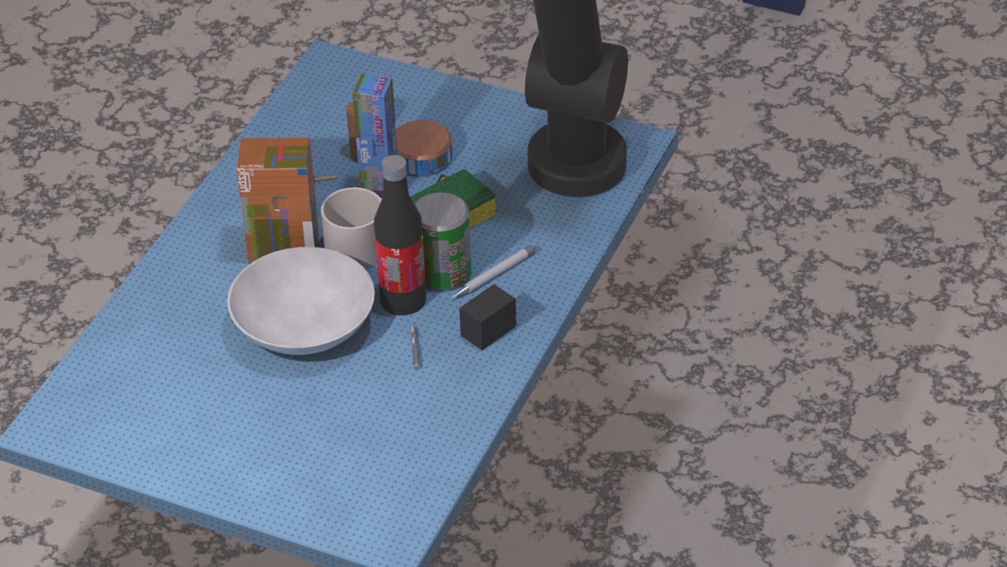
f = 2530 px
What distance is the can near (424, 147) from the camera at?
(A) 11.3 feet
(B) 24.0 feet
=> (A)
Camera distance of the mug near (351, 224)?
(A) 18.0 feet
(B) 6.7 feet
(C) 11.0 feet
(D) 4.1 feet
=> (C)
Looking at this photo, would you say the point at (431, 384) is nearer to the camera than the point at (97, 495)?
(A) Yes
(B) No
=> (A)
